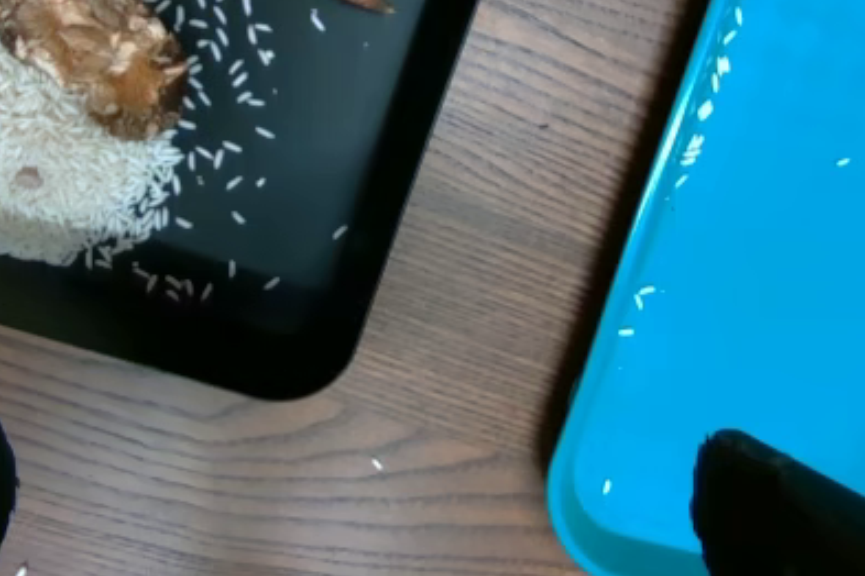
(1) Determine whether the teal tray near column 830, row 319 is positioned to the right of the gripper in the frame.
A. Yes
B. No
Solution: A
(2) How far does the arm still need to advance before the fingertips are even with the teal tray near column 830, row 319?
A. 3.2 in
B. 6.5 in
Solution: B
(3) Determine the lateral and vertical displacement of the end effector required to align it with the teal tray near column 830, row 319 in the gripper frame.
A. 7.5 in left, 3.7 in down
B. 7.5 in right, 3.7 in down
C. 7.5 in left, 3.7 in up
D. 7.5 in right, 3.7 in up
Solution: B
